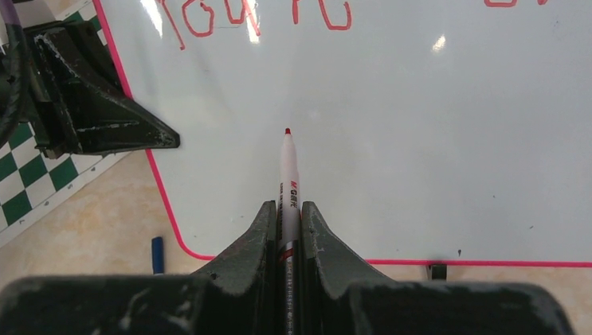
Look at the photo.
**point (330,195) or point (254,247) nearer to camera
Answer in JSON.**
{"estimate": "point (254,247)"}

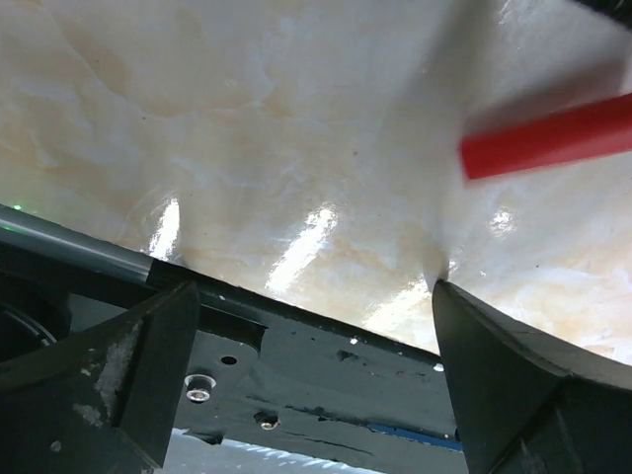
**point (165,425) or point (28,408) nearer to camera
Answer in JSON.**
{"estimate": "point (28,408)"}

